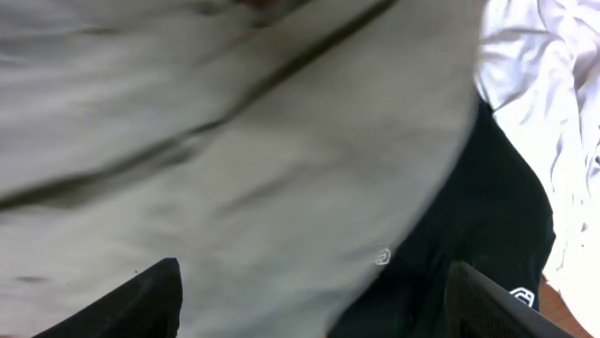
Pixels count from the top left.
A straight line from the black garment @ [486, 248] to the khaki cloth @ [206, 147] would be 25.0 cm long.
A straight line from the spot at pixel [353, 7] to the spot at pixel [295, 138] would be 13.5 cm long.
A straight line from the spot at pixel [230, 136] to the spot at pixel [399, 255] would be 18.3 cm long.
